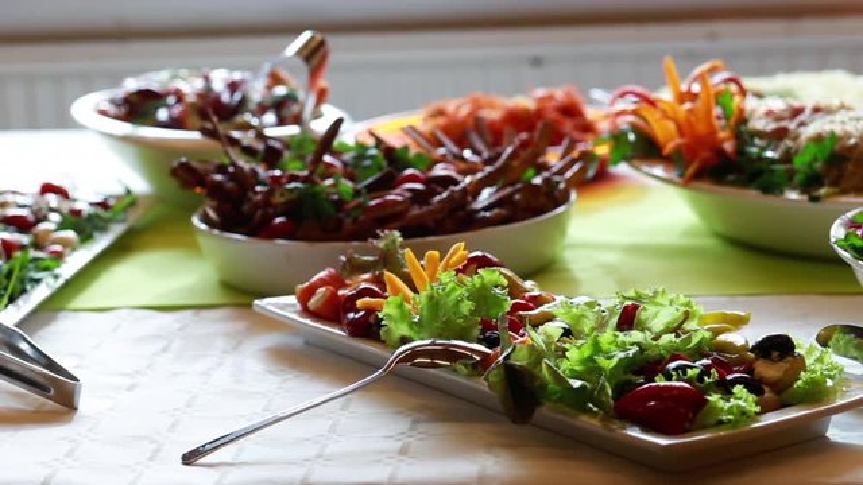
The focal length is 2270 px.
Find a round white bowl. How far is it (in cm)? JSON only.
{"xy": [316, 255], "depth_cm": 168.8}
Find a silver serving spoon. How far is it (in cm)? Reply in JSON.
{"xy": [399, 356], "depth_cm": 142.2}
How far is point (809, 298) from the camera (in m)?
1.666
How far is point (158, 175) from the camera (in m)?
2.044
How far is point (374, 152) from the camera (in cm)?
186.2
